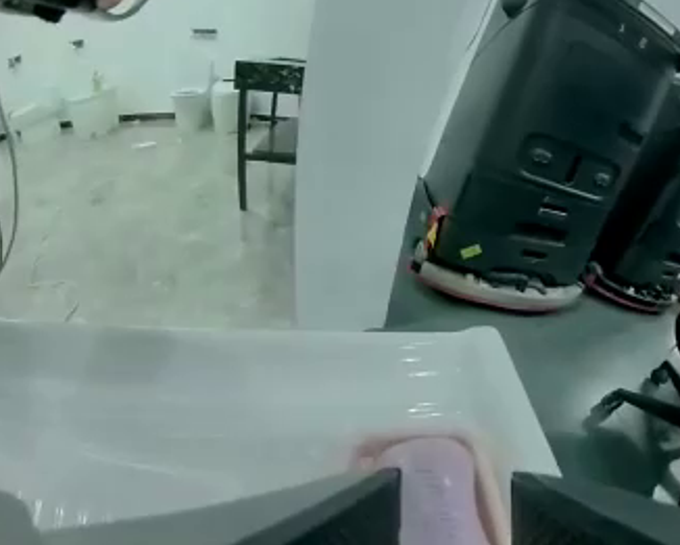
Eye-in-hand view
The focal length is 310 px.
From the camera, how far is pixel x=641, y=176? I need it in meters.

Somewhere near 0.902m.

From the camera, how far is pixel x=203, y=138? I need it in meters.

Somewhere near 3.124m.

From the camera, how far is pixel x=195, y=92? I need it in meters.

Somewhere near 3.288m.

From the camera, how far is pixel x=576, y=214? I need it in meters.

Somewhere near 0.791m.

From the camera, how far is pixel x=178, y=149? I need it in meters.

Somewhere near 2.864m.

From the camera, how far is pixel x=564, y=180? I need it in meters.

Somewhere near 0.737m.

